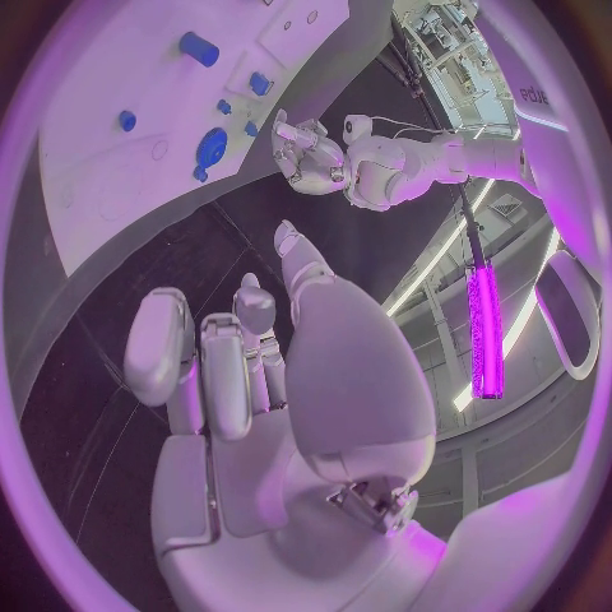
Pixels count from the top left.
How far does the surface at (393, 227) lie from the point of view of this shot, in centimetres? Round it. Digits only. 110
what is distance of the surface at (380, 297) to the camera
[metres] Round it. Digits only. 1.30
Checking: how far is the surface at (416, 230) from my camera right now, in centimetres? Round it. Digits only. 111
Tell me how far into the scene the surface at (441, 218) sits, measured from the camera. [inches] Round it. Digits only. 42
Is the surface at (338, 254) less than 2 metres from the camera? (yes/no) yes
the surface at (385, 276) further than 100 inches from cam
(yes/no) no
